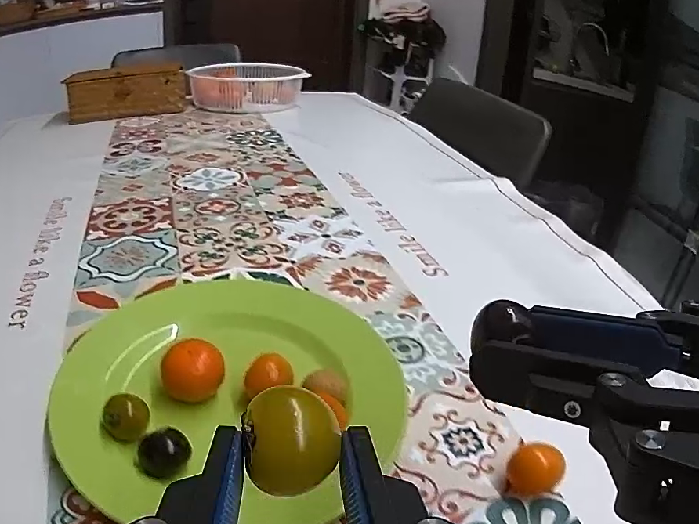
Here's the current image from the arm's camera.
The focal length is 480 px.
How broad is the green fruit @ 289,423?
23 millimetres
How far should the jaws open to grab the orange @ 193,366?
38 millimetres
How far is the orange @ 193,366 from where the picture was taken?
276 millimetres
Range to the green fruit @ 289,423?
116 millimetres
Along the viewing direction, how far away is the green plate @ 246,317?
352 millimetres
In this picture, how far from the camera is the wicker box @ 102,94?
857 millimetres
